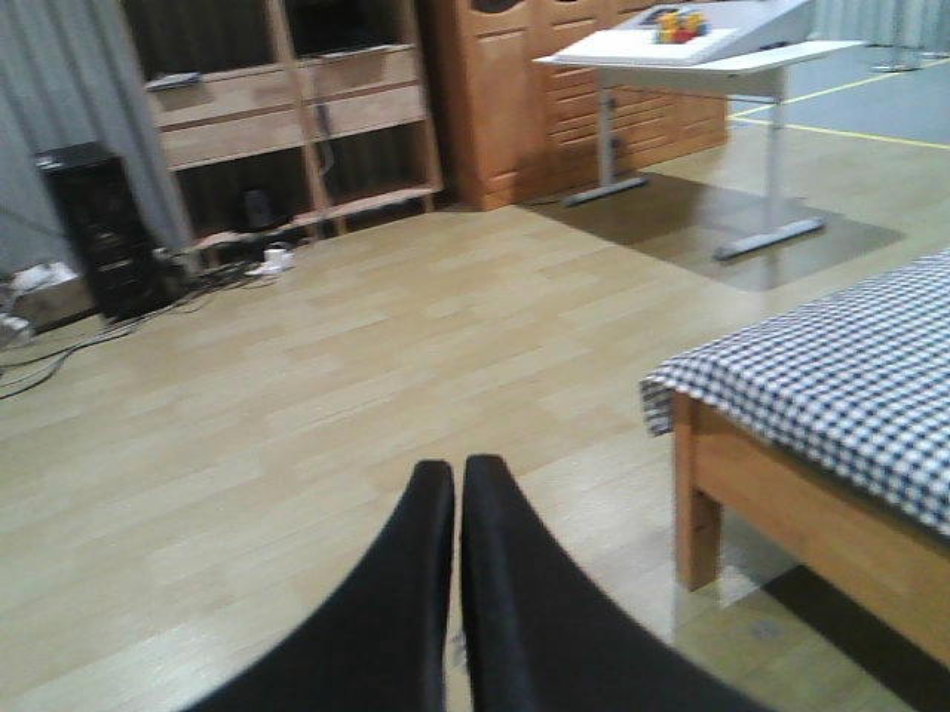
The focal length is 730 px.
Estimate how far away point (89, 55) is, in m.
3.109
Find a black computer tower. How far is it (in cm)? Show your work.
Location: (83, 174)
Endpoints: (72, 146), (142, 313)
Size in pixels = √((142 - 72)² + (313 - 146)²) = 181 px
Physical size ≈ 67.4 cm
Distance from the camera = focal length · physical size / size in pixels = 730 · 67.4 / 181 = 271.8 cm
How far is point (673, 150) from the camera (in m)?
3.977
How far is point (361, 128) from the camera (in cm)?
329.5
